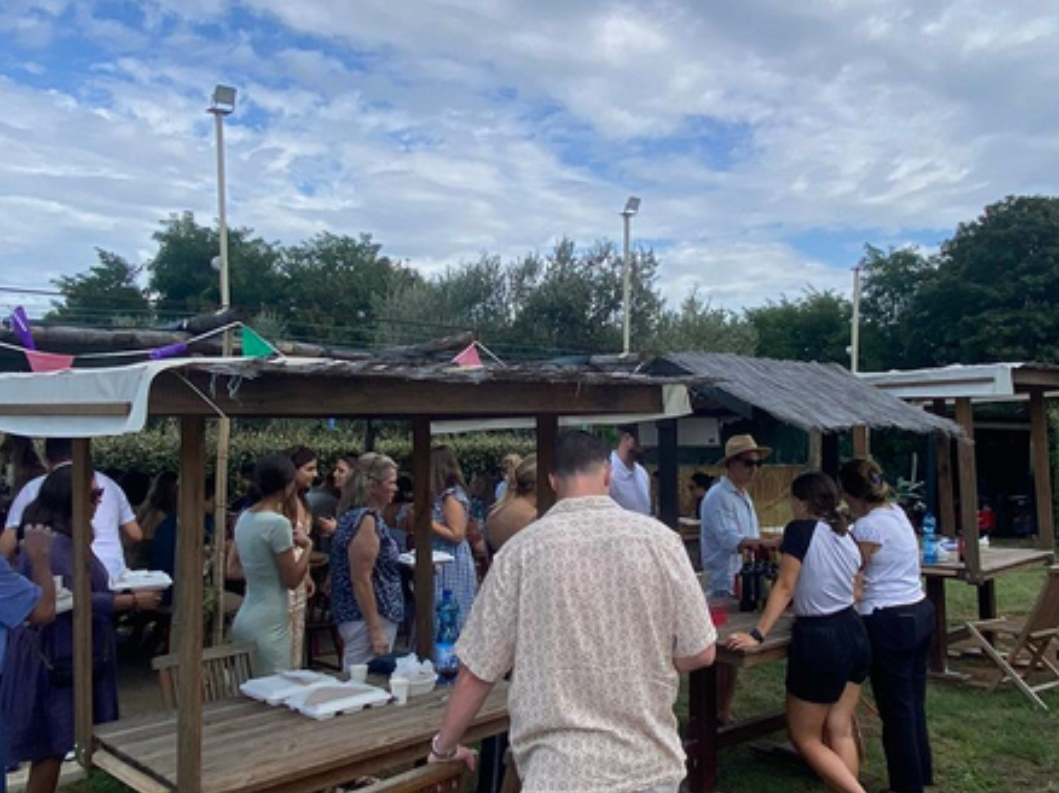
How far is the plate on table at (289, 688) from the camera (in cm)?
394.2
